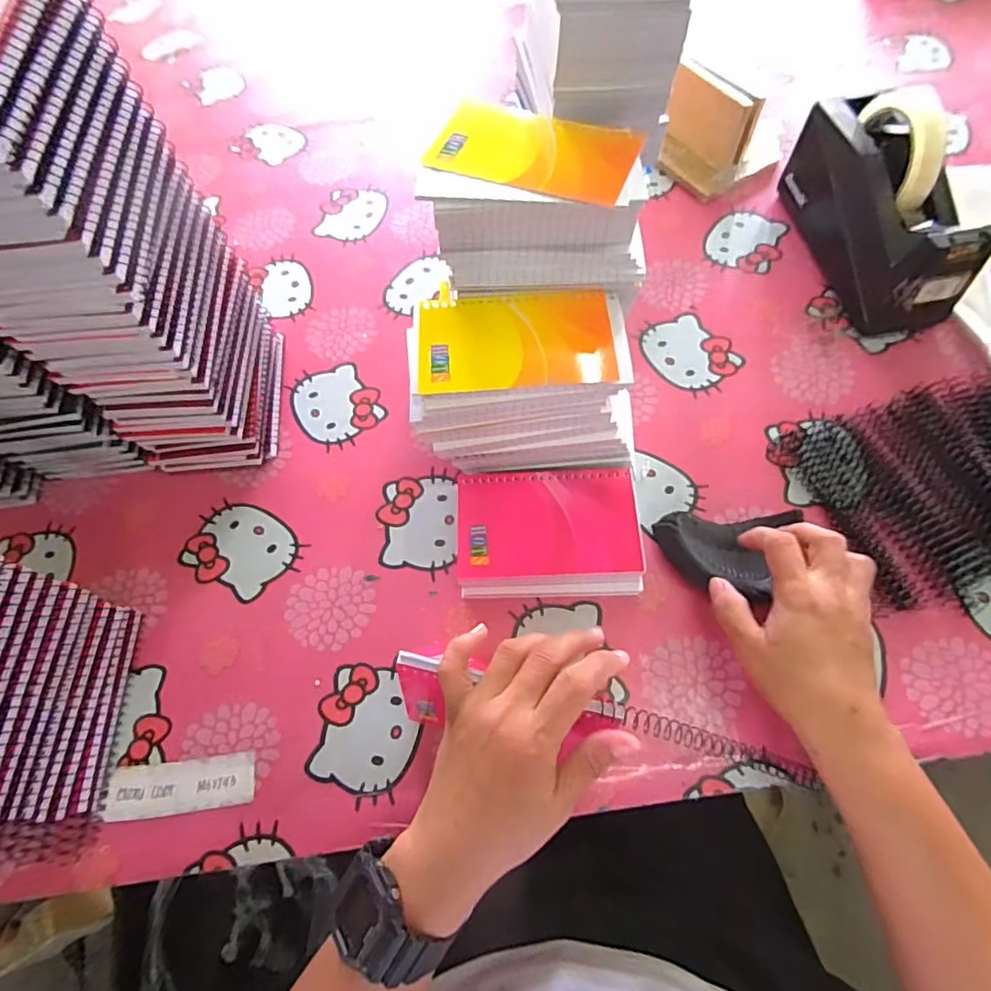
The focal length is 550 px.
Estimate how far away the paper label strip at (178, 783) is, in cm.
36.5
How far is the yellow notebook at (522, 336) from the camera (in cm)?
37.0
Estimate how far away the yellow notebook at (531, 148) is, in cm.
35.4
